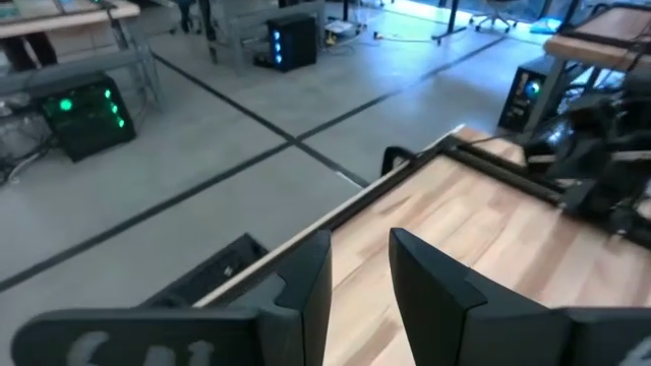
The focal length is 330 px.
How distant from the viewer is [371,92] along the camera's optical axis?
123.52 inches

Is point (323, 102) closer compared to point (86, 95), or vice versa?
point (86, 95)

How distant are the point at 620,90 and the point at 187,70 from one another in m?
3.852

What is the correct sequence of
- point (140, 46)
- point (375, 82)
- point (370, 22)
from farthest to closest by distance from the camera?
point (370, 22) → point (375, 82) → point (140, 46)

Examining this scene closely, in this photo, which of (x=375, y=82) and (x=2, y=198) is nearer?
(x=2, y=198)

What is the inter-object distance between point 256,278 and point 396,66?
3.472 meters

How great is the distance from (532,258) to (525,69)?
7.129ft

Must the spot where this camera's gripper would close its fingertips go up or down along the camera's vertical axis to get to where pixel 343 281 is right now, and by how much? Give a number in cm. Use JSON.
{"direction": "down", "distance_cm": 15.3}

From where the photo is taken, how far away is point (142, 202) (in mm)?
2000

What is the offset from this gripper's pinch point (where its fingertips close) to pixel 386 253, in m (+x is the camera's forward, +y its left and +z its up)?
(0.538, -0.102, -0.113)

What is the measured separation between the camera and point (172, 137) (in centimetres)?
256.2

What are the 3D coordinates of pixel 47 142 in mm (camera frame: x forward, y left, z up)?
(2391, 2066, 320)

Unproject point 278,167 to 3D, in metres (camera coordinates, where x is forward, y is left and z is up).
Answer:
(2.264, 0.347, 0.132)

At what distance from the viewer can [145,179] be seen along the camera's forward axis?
2.165 meters

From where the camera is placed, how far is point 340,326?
53.4 centimetres

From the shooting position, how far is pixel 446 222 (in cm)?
70.9

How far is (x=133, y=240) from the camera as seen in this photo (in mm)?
1765

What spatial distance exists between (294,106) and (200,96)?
3.064ft

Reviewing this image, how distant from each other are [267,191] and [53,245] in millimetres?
1173

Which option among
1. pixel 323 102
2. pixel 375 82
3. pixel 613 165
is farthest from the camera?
pixel 375 82

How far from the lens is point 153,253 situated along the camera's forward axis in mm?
1697

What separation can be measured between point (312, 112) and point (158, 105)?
1360 mm

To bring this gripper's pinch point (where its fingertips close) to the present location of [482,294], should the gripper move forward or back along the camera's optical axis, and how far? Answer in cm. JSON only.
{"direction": "back", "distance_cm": 4.7}

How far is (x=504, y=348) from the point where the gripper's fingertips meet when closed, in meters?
0.064

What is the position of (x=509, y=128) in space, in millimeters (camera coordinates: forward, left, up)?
(2581, -1420, 456)

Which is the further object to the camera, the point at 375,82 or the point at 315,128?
the point at 375,82

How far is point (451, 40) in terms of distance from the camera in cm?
428.3
